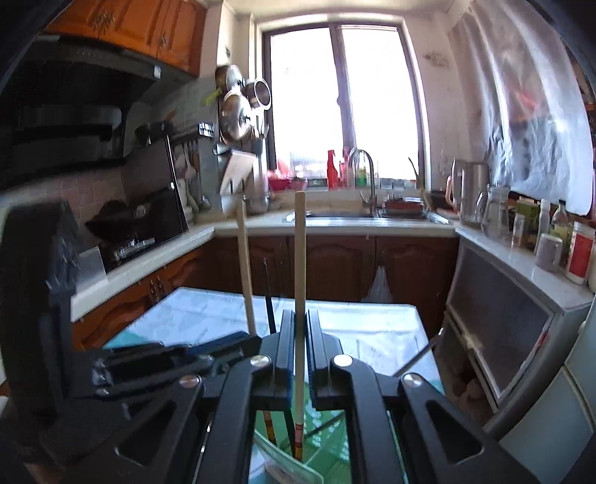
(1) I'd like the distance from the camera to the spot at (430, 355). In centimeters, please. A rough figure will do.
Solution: 34
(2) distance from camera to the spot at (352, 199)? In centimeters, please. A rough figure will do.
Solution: 138
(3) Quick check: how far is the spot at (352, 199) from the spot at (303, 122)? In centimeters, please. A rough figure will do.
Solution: 67
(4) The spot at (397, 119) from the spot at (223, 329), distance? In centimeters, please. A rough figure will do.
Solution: 162
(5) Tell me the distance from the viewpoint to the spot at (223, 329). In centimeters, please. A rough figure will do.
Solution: 46
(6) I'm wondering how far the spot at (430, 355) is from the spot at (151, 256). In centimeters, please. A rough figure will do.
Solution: 82
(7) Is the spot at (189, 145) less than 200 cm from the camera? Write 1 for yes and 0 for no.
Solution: 1
